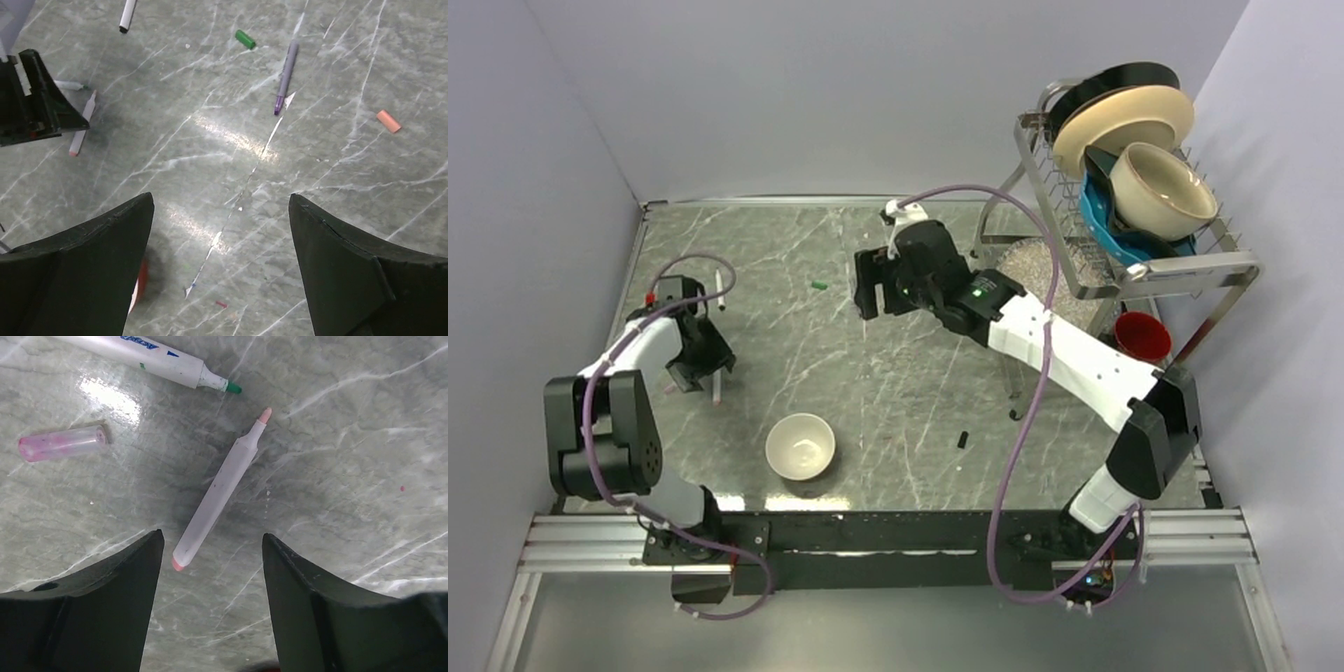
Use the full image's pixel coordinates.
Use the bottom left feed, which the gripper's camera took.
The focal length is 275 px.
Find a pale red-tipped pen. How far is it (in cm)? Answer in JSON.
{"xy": [217, 490], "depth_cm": 16.1}
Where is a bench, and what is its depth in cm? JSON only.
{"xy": [350, 476], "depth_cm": 16.3}
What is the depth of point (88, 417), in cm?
13.4
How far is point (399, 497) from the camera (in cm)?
17.3
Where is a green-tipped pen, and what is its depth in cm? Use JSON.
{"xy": [161, 361], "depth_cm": 12.0}
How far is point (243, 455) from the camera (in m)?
0.15
